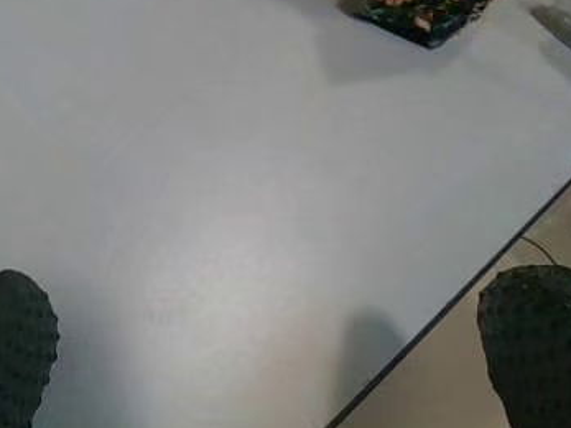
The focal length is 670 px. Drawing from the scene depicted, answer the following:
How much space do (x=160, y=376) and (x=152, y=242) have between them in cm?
2.7

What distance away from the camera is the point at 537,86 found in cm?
22.6

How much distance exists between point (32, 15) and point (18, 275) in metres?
0.078

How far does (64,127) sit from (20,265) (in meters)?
0.034

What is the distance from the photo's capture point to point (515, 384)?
90 millimetres

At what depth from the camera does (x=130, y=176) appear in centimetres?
13.1

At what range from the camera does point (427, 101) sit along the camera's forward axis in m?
0.194

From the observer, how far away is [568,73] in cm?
23.9

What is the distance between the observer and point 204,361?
0.114 m

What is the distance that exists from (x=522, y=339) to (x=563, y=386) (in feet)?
0.034

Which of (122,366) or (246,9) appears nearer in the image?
(122,366)

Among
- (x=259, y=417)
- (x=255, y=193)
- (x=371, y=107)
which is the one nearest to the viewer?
(x=259, y=417)

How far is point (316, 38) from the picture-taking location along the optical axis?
7.44 inches

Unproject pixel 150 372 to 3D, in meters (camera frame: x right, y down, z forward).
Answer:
(-0.022, 0.026, 0.108)

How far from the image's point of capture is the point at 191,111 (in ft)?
0.490

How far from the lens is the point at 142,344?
11.1cm

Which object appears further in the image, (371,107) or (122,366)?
(371,107)

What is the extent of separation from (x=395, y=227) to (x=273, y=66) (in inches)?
2.07

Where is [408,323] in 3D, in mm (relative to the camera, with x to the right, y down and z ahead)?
(24, 22, 138)

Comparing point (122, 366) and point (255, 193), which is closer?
point (122, 366)

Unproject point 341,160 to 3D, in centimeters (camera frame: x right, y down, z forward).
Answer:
(1.3, -1.2, 16.2)

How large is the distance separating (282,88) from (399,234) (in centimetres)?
4.7

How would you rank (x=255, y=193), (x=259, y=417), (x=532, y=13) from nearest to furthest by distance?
(x=259, y=417) → (x=255, y=193) → (x=532, y=13)
